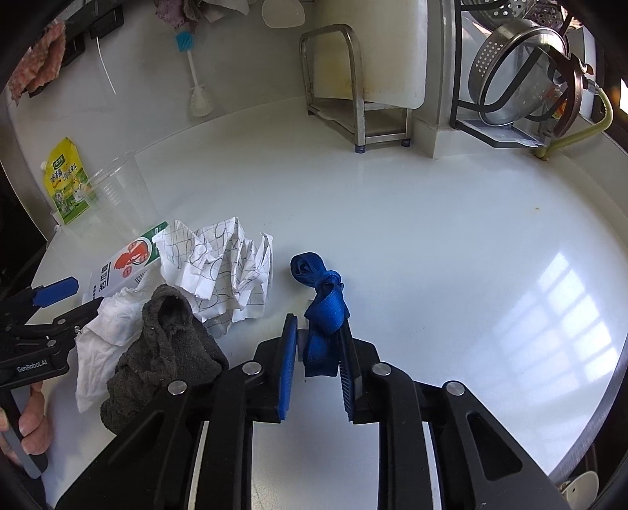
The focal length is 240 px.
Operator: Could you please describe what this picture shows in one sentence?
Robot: A black gripper holds a knotted blue strip of fabric above a white surface, with crumpled cloths, a yellow pouch and kitchen items around it.
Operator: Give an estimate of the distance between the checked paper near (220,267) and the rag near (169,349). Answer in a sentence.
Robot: distance from the checked paper near (220,267) to the rag near (169,349) is roughly 1.9 inches
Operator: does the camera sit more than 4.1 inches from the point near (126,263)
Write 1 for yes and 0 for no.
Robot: 1
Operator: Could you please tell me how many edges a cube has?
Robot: A cube has twelve edges.
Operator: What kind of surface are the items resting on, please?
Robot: A glossy white countertop
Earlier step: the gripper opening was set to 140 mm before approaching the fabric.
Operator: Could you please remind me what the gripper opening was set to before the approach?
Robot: The gripper opening was set to 140 mm.
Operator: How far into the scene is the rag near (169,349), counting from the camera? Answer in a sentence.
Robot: From where the picture was taken, the rag near (169,349) is about 3.4 inches away.
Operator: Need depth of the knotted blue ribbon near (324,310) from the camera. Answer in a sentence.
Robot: In this image, the depth of the knotted blue ribbon near (324,310) is roughly 4.3 inches.
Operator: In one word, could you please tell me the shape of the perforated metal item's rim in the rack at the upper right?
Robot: Round
